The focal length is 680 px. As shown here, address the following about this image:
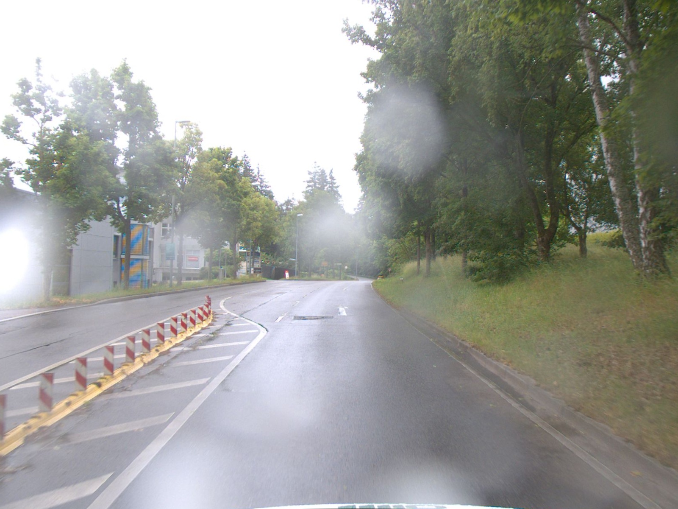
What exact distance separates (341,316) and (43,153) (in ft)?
36.2

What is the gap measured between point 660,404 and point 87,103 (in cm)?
2865

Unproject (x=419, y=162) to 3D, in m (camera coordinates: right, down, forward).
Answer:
(2.97, -3.24, 25.11)

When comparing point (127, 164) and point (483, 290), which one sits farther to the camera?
point (127, 164)

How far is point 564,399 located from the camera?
22.7 ft

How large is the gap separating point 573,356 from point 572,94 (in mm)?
14011

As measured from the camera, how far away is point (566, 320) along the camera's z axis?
12189 mm

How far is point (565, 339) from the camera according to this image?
34.9 feet

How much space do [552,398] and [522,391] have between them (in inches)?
39.6

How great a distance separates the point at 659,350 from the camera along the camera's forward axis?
8770 millimetres

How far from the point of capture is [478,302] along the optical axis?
17644mm

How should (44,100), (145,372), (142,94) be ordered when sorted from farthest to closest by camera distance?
(142,94) → (44,100) → (145,372)

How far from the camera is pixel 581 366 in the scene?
8.34 m

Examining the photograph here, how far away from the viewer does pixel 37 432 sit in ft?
20.0

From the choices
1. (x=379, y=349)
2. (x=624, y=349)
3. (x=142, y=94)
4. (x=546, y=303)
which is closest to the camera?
(x=624, y=349)

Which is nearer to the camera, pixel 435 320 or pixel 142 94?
pixel 435 320

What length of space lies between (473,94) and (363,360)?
9.75 meters

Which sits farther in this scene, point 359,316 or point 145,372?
point 359,316

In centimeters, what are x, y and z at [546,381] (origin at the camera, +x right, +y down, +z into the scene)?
(236, 138, 774)

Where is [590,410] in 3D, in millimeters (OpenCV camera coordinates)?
(2379, 1405, 6408)

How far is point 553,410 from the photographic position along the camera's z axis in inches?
276

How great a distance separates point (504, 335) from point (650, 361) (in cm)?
303

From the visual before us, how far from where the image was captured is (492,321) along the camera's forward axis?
1387cm
